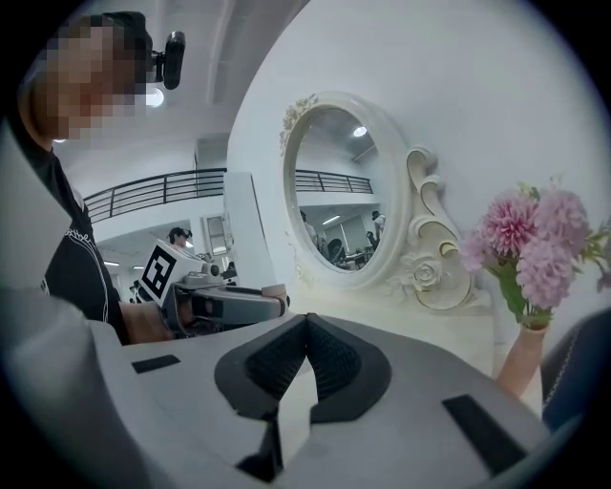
Q: The spot at pixel <341, 170> and the spot at pixel <280, 182>: which is further from the camera? Reply in plain English.
A: The spot at pixel <280, 182>.
Q: Is the spot at pixel <276, 113> more than 30 cm from where the picture was taken? Yes or no?
A: yes
Q: Estimate how far from the lens the spot at pixel <413, 216> is. No need to be exact. Reply in plain English.
A: That's 24 cm.
